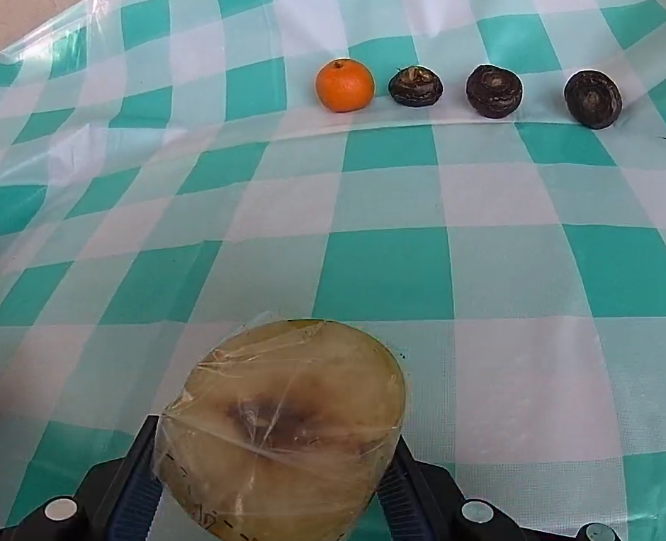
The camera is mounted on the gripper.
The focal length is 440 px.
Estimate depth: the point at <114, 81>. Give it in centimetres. 38.8 cm.
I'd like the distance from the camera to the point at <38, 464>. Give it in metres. 0.142 m.
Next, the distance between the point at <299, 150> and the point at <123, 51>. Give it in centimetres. 26.5 cm.
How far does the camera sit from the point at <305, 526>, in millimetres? 79 mm.
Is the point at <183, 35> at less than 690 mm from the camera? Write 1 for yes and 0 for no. 1
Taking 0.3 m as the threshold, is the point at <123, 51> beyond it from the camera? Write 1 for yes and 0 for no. 1
